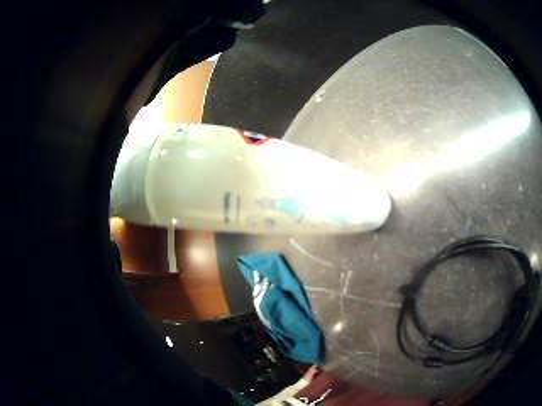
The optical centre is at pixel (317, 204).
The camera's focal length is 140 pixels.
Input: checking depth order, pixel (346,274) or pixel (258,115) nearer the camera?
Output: Pixel (346,274)
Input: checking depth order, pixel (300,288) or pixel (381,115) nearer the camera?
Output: Pixel (381,115)
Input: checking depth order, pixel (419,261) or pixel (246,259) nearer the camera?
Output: Pixel (419,261)
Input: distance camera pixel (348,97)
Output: 16.3 centimeters
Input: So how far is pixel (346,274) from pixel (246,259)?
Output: 25.0 centimeters
